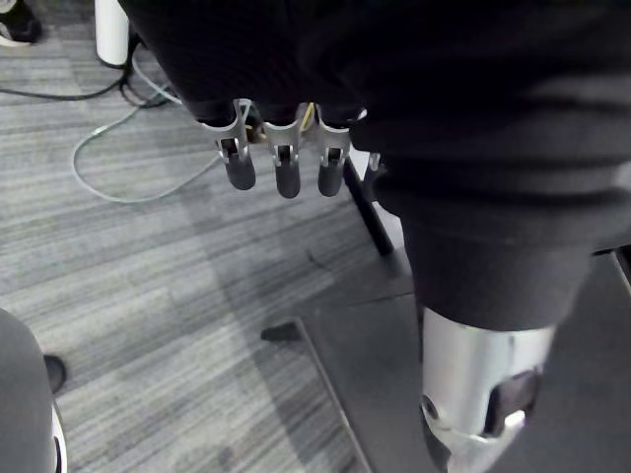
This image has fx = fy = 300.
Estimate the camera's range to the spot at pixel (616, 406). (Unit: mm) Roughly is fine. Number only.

162

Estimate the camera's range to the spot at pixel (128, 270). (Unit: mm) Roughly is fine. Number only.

554

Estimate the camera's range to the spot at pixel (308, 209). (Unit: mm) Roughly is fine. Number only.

825

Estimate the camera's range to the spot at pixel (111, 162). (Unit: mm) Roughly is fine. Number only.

595

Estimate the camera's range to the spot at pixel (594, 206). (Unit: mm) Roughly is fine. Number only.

45

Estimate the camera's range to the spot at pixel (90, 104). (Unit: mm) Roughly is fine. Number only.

604

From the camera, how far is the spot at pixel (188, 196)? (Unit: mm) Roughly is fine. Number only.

657

